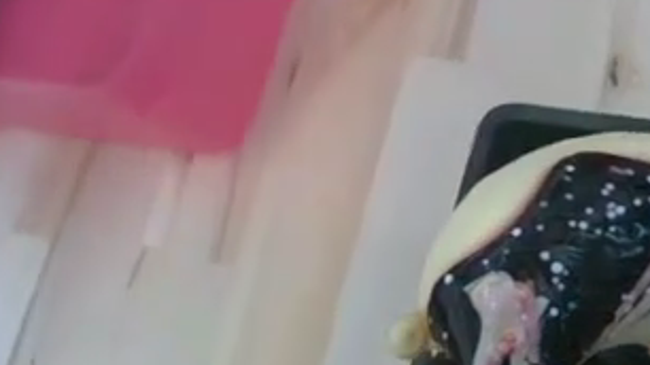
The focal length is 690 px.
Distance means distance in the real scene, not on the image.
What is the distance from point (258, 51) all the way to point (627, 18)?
13.2cm

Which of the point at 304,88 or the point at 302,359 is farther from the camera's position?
the point at 304,88

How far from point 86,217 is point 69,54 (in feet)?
0.27

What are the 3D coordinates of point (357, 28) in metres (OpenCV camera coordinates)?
(0.014, -0.057, 0.268)

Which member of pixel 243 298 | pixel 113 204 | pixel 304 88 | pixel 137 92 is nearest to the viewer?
pixel 137 92

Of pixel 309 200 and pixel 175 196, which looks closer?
pixel 309 200

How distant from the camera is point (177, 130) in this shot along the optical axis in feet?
0.83

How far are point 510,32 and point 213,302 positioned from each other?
0.14 m

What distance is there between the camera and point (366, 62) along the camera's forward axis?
261 mm

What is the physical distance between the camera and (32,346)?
283 mm

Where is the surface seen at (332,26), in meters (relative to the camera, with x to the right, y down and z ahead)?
(0.004, -0.059, 0.274)

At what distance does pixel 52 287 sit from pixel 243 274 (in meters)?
0.09

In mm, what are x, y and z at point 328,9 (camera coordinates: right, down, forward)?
(3, -66, 278)

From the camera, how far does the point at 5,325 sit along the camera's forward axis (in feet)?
0.96

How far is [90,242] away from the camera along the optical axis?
28.9cm

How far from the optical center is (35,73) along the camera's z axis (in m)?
0.34

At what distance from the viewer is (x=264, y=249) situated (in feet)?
0.82

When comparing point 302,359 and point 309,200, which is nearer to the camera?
point 302,359

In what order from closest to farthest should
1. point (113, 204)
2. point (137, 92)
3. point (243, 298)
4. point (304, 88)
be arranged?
1. point (137, 92)
2. point (243, 298)
3. point (304, 88)
4. point (113, 204)

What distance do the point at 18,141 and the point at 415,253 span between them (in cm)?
19.6

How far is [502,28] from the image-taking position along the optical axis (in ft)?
0.79

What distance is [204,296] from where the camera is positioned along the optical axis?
0.837 feet

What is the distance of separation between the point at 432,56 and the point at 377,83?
22mm
